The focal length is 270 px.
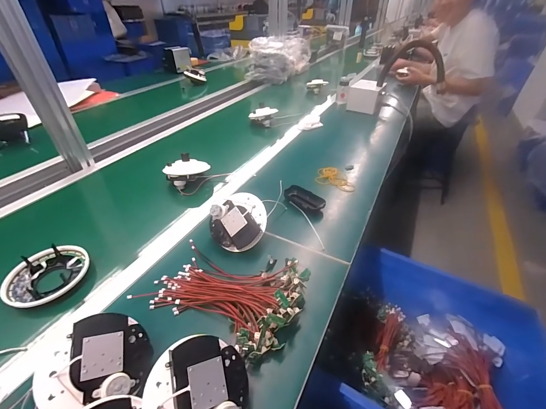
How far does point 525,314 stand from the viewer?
25.74 inches

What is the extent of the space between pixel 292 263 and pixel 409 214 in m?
1.460

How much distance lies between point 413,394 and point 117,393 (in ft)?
2.420

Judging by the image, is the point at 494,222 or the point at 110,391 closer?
the point at 110,391

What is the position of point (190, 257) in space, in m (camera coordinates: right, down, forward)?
(-0.169, 0.108, 0.545)

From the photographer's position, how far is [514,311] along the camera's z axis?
0.672 m

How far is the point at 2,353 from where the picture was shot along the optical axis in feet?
1.328

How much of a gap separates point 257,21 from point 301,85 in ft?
3.217

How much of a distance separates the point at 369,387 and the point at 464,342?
27.3 cm

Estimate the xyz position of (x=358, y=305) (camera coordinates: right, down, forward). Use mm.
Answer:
(249, 294, 772)

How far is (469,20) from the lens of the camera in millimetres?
1247

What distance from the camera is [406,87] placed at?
1521 millimetres

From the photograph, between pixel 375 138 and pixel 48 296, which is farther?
pixel 375 138

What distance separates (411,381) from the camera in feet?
2.408

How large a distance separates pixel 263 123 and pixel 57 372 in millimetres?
946

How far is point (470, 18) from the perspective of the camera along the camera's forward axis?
1.248 metres

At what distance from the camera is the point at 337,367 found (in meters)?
0.655

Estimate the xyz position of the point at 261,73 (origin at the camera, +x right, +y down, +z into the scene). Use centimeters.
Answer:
(-6.6, -78.1, 157.8)

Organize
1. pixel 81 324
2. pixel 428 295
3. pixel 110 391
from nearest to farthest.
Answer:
pixel 110 391
pixel 81 324
pixel 428 295

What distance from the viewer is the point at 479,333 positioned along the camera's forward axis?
0.721 meters

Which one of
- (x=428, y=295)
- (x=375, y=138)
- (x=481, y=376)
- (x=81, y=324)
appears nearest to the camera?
(x=81, y=324)

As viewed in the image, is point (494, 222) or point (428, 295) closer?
point (428, 295)

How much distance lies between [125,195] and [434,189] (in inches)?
71.51
